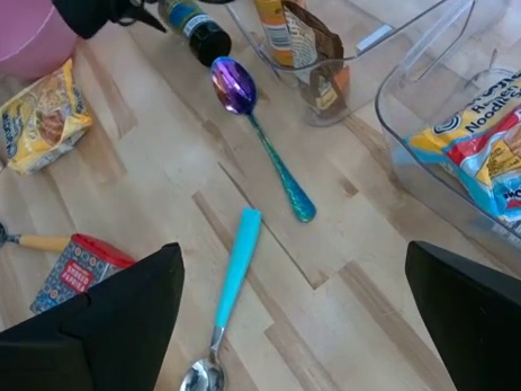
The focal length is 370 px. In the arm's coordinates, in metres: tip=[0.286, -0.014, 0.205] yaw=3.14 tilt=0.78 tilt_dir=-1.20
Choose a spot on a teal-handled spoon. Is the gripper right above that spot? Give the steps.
Teal-handled spoon: at (234, 86)
Where the gripper would land: (373, 310)
Error right in the picture ≈ -0.116 m
Error up in the picture ≈ 0.224 m
Picture right, in the arm's axes = (cos(yaw), sin(yaw)) = (cos(3.14), sin(3.14)) = (-1.000, 0.002)
Picture up, in the arm's axes = (-sin(yaw), cos(yaw)) = (-0.002, -1.000)
Move = error right × picture right + error up × picture up = -0.116 × (-1.000, 0.002) + 0.224 × (-0.002, -1.000) = (0.116, -0.224) m
New position = tip + move = (0.286, -0.014) + (0.116, -0.224) = (0.402, -0.238) m
Length of the move = √(0.116² + (-0.224)²) = 0.252 m
Lined up (within 0.02 m)? 0.252 ≥ 0.02, so no
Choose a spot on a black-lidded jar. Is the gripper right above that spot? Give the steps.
Black-lidded jar: at (189, 21)
Where the gripper would land: (373, 310)
Error right in the picture ≈ -0.163 m
Error up in the picture ≈ 0.305 m
Picture right, in the arm's axes = (cos(yaw), sin(yaw)) = (cos(3.14), sin(3.14)) = (-1.000, 0.002)
Picture up, in the arm's axes = (-sin(yaw), cos(yaw)) = (-0.002, -1.000)
Move = error right × picture right + error up × picture up = -0.163 × (-1.000, 0.002) + 0.305 × (-0.002, -1.000) = (0.162, -0.305) m
New position = tip + move = (0.286, -0.014) + (0.162, -0.305) = (0.448, -0.319) m
Length of the move = √(0.162² + (-0.305)²) = 0.345 m
Lined up (within 0.02 m)? 0.345 ≥ 0.02, so no
